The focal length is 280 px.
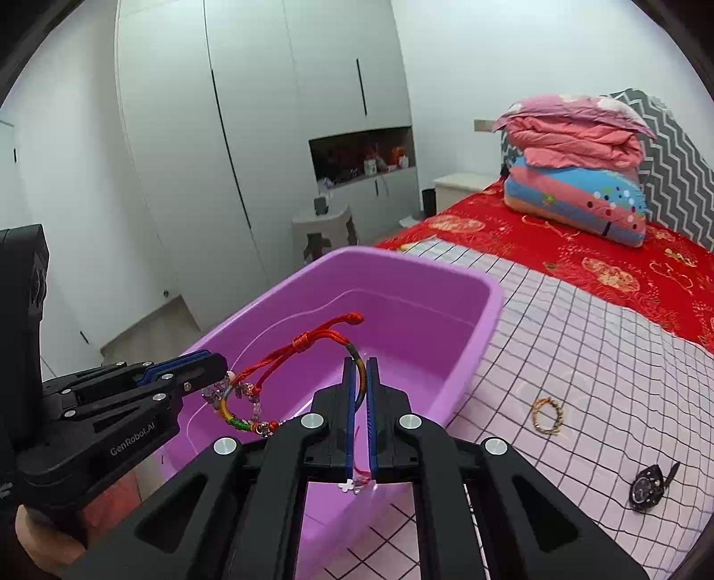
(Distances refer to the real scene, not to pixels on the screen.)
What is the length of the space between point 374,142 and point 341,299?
2.258 metres

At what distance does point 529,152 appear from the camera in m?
0.757

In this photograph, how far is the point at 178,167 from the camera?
1030 mm

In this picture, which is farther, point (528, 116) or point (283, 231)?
point (283, 231)

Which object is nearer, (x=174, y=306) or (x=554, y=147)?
(x=554, y=147)

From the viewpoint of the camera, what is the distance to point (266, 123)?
1224 mm

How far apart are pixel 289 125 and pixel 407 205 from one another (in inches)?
49.24

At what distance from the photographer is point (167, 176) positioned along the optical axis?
1.014 m

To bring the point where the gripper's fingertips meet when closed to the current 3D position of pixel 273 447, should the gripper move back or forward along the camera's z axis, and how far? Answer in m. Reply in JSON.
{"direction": "back", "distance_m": 0.062}

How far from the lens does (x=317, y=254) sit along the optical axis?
5.298 ft

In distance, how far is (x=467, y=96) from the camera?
1435mm

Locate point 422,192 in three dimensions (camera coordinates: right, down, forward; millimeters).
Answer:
(516, -904, 2057)

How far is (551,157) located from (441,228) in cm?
53.4

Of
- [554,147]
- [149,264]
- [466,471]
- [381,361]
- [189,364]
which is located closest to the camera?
[466,471]

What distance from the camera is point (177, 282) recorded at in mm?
1273

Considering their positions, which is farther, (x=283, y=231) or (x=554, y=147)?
(x=283, y=231)

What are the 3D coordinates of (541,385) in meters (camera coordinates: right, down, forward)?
(0.288, 0.128, 0.350)

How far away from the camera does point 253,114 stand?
1152 mm

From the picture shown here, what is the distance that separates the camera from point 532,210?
86.7 cm

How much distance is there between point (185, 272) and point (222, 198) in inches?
17.89

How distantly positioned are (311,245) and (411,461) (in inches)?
61.07

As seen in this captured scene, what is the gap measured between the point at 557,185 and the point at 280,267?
154.8 cm

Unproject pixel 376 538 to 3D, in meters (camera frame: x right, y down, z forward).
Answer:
(0.020, 0.265, 0.226)

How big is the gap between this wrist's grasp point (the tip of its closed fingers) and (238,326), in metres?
0.222

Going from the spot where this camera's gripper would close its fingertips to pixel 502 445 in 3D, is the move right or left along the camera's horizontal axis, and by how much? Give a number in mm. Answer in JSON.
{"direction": "right", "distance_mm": 42}

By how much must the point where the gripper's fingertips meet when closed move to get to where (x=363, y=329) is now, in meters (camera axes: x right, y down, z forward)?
(0.008, 0.005, 0.326)

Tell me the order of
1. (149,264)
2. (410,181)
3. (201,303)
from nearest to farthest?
(201,303), (149,264), (410,181)
